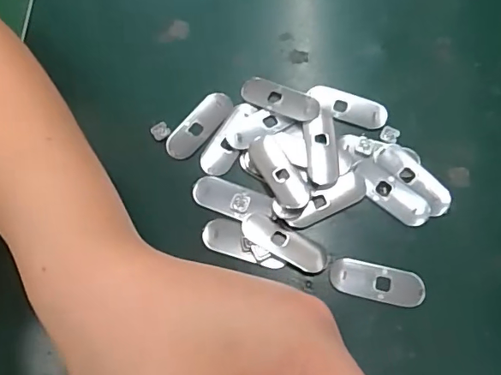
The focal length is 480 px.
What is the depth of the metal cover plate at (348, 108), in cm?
29.5
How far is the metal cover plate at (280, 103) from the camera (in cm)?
29.5
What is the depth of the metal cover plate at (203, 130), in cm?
29.3
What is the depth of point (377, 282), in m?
0.26
